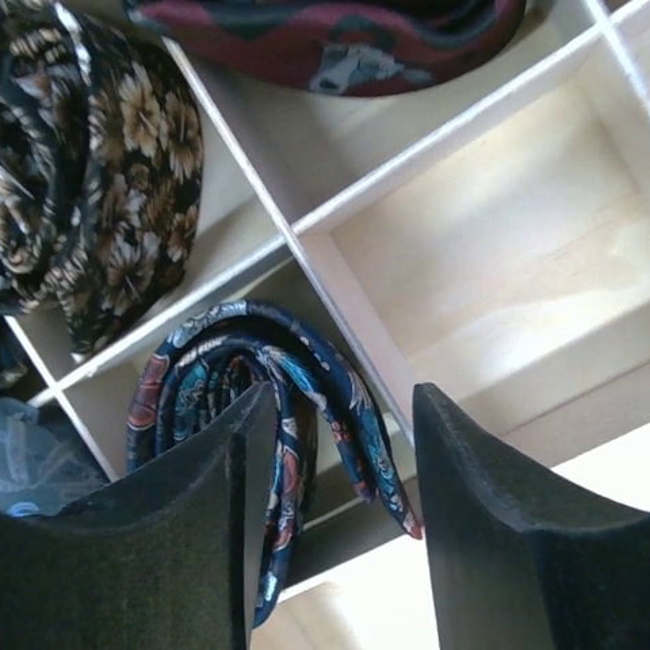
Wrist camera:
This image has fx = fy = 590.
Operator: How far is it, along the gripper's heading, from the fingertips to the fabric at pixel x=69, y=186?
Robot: 2.6 in.
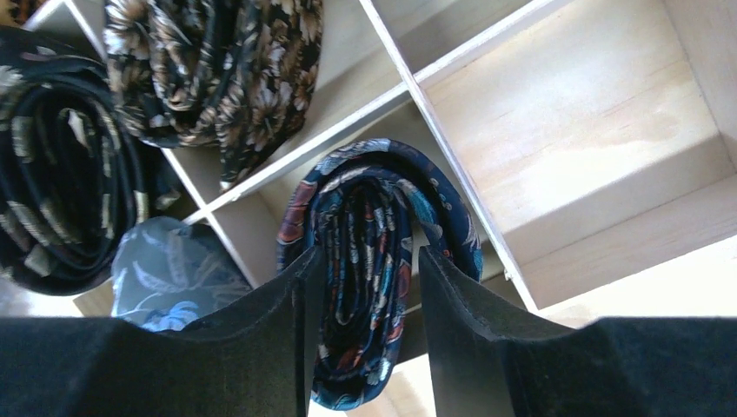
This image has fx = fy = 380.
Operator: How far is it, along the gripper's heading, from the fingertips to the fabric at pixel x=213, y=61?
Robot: 1.8 in.
